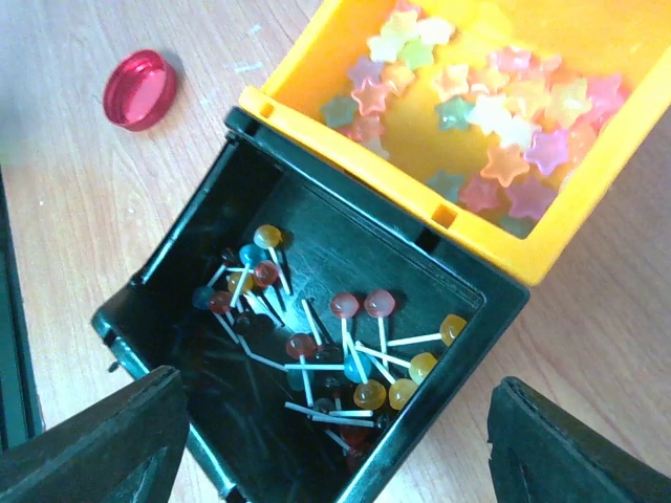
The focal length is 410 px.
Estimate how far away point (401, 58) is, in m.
0.232
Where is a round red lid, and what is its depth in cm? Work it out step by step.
Pixel: (141, 88)
Opposite edges: (123, 126), (158, 55)
Apparent span = √((158 − 123)² + (126 − 55)²) = 79 px
Real span ≈ 6.2 cm
Depth = focal length × real span / apparent span = 410 × 6.2 / 79 = 32.2 cm
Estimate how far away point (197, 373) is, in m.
0.194
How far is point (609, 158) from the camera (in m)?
0.120
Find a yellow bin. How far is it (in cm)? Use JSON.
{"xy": [602, 37], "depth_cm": 17.3}
